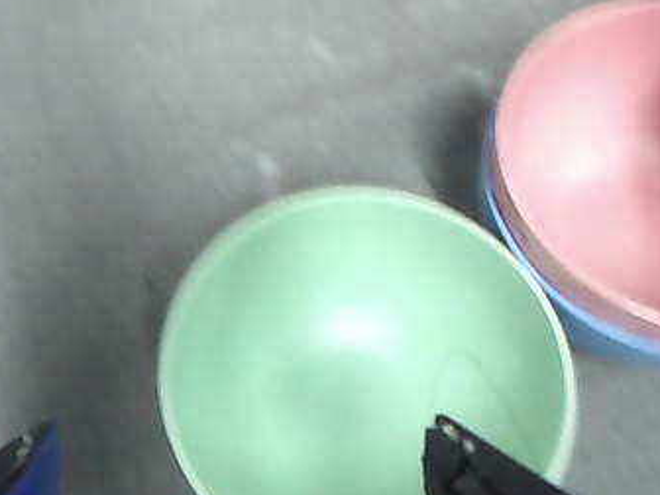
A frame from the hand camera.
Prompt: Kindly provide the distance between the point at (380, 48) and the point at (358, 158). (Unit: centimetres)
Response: 7.1

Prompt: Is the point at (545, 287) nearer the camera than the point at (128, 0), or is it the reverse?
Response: point at (545, 287)

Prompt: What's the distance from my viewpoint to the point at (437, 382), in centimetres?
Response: 38.8

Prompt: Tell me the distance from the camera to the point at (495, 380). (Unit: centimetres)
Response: 36.7

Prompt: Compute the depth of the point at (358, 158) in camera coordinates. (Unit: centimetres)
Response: 45.8

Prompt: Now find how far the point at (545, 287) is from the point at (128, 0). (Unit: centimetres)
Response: 28.3

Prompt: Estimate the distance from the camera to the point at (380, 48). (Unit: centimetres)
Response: 49.0

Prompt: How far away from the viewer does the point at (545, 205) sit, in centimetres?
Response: 43.2

